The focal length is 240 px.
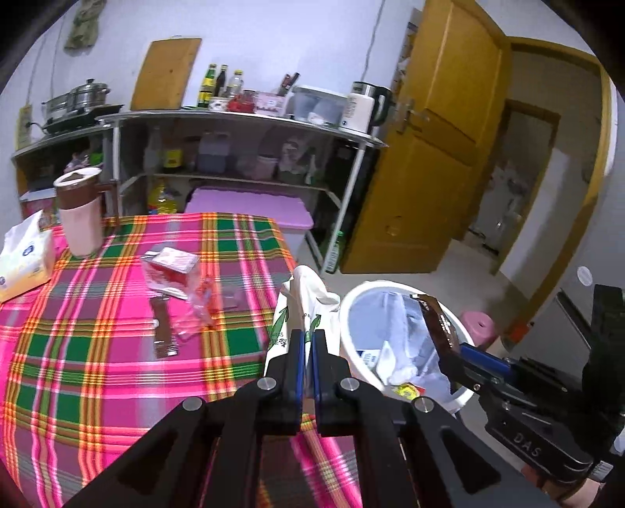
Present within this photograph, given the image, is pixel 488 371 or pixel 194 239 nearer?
pixel 488 371

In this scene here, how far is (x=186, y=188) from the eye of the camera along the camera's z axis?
1.120 metres

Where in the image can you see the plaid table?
[98, 332]

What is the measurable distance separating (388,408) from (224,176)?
1.206 meters

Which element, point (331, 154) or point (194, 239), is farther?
point (331, 154)

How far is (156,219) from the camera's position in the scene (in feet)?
1.306

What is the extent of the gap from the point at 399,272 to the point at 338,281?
1.593ft

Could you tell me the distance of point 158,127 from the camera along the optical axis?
0.825m

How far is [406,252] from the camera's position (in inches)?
54.77

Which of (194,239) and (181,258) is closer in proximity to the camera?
(181,258)

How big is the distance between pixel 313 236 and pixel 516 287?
87.36 inches

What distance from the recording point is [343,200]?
101.2cm

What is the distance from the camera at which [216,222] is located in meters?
0.440

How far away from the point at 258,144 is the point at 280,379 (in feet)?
4.388

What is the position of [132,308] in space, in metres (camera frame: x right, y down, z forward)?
(-0.224, 0.044, 0.241)

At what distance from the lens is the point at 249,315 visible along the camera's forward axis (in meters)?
0.288

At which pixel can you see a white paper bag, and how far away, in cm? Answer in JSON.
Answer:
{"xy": [302, 301], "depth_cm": 13.3}

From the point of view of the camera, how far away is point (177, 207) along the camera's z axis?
112.5cm

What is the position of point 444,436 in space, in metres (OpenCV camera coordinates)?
(0.040, 0.048, 0.050)
